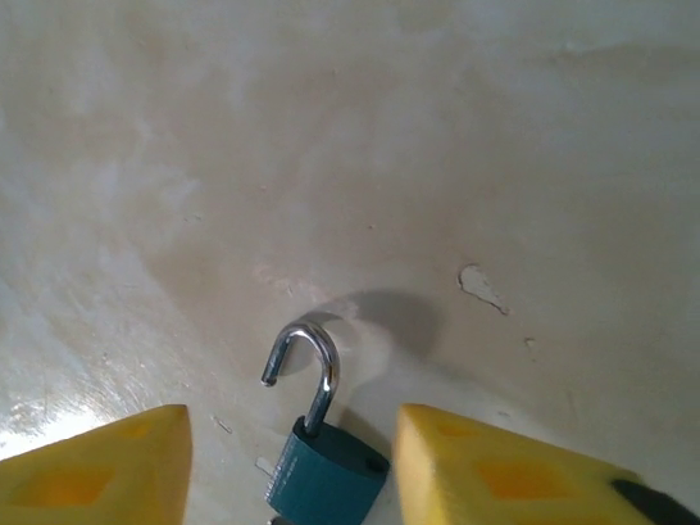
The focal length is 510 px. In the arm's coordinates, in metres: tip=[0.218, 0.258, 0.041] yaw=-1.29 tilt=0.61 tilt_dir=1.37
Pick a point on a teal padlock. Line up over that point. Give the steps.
Teal padlock: at (328, 478)
Going straight down, the gripper lands at: (361, 367)
Gap right in the image ≈ -0.003 m
Gap up in the image ≈ -0.024 m
Image right, in the arm's axes = (cos(yaw), sin(yaw)) = (cos(-1.29), sin(-1.29)) = (0.277, -0.961)
Image up, in the arm's axes = (-sin(yaw), cos(yaw)) = (0.961, 0.277)
Move = gap right × image right + gap up × image up = -0.003 × (0.277, -0.961) + (-0.024) × (0.961, 0.277) = (-0.024, -0.004) m
New position = tip + move = (0.218, 0.258) + (-0.024, -0.004) = (0.194, 0.254) m
Distance to move = √((-0.024)² + (-0.004)²) = 0.024 m
Lined up before moving (within 0.02 m)? 0.024 ≥ 0.02, so no
